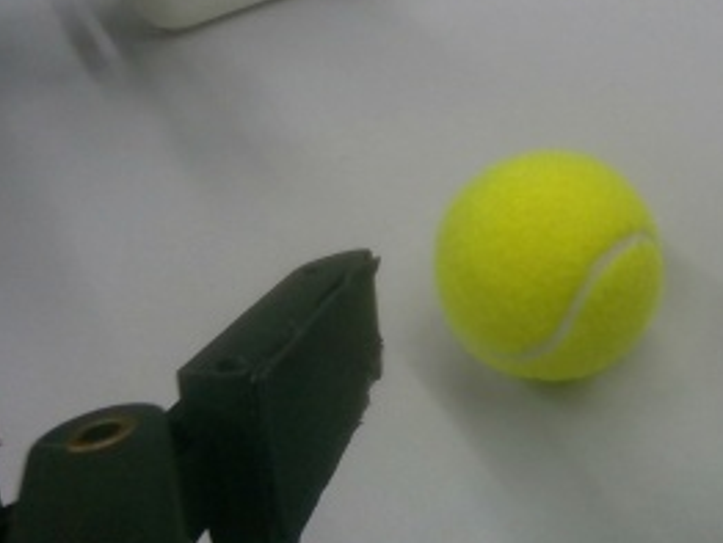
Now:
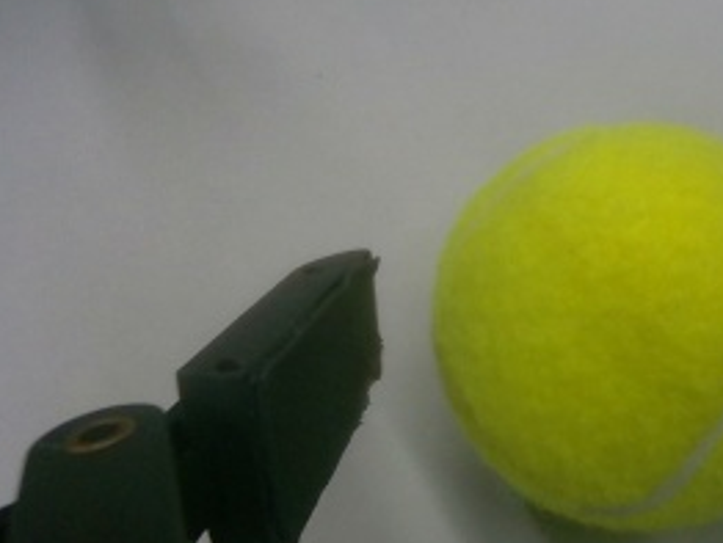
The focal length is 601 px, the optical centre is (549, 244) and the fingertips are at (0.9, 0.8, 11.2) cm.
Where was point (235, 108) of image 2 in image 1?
[275, 176]
